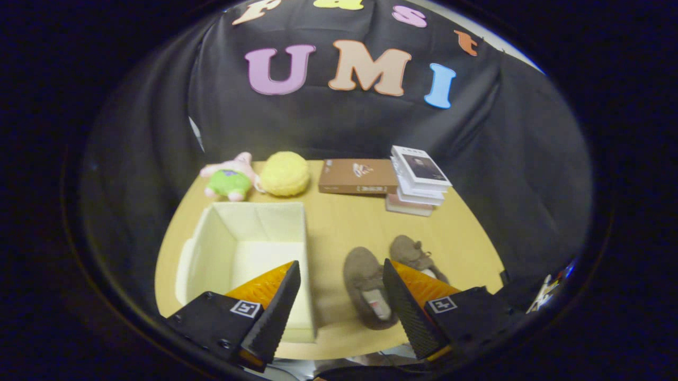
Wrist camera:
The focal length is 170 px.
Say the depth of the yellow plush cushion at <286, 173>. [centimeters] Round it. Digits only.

48

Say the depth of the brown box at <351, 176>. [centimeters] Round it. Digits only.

58

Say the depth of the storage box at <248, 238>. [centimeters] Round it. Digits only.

36

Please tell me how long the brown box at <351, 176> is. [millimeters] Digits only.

258

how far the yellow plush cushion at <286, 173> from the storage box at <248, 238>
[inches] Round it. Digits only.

9

